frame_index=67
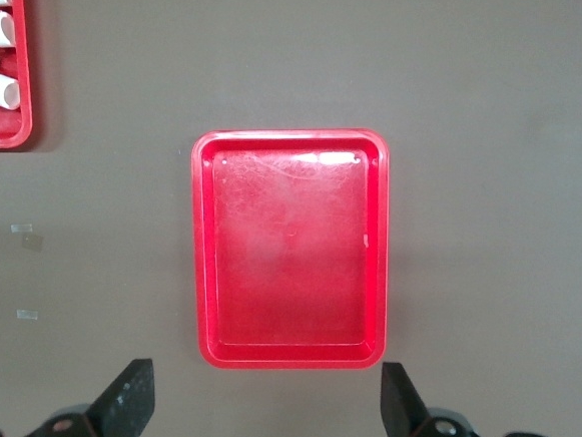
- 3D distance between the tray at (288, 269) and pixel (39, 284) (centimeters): 37.7
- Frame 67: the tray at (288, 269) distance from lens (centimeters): 56.2
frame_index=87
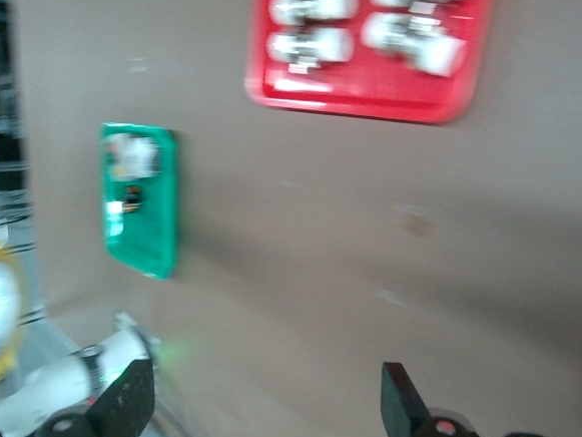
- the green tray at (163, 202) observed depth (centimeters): 84.0
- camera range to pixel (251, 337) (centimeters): 75.6
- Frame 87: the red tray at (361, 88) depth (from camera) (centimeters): 53.8
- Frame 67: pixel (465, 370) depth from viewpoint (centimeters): 56.7
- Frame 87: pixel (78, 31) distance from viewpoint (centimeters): 100.5
